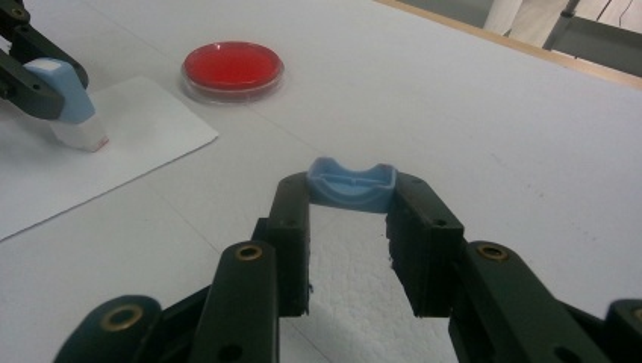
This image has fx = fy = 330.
**Question:** Where along the depth axis is the sheet @ (135, 129), counting from the camera?
**Answer:** ~0.217 meters

**Question:** Estimate how far from the lens the spot at pixel (429, 23) is.
**Answer:** ~0.402 meters

**Question:** I'd like the distance from the camera to the stamp @ (73, 103).
**Answer:** ~0.177 meters

**Question:** What is the true 3D distance from the stamp @ (73, 103) to the spot at pixel (241, 123)?
**Answer:** ~0.095 meters

**Question:** the depth at the spot at pixel (68, 253)?
**Answer:** ~0.150 meters

**Question:** distance the sheet @ (135, 129) and the spot at pixel (429, 23)
**Answer:** ~0.354 meters

